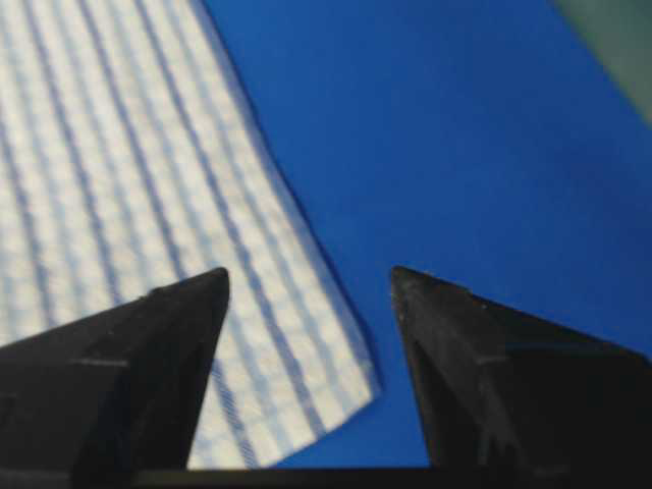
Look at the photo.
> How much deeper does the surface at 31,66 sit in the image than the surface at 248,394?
7.2 cm
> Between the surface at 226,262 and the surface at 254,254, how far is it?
1.2 cm
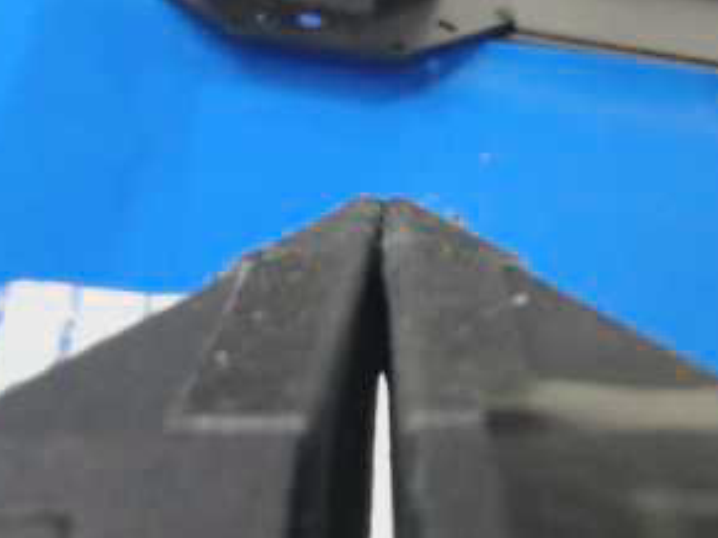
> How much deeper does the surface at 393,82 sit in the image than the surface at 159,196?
11.5 cm
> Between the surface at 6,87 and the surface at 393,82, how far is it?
18.8 cm
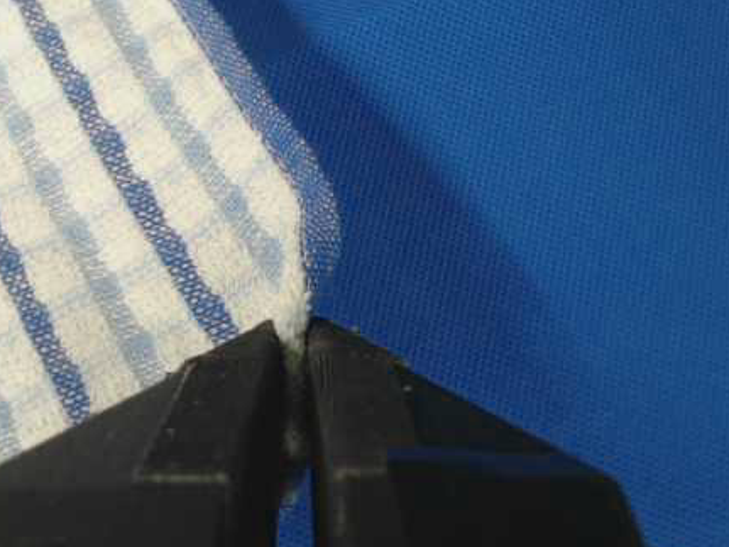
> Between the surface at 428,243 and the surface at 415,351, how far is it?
2.2 cm
